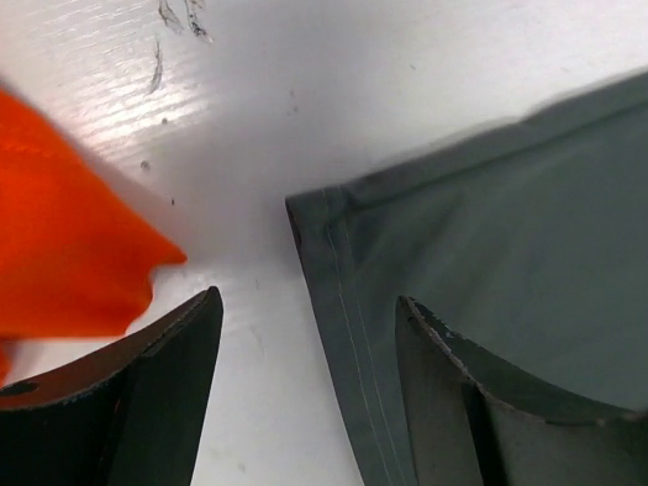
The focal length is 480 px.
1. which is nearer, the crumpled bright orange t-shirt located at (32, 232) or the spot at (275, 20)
the crumpled bright orange t-shirt located at (32, 232)
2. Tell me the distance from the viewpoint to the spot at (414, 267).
Depth: 195mm.
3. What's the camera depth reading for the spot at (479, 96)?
Looks like 179mm.
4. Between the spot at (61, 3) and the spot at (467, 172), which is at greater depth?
The spot at (467, 172) is further.
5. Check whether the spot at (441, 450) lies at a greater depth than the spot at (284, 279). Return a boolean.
False
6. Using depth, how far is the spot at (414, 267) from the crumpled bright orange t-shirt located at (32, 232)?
Roughly 133mm in a straight line.
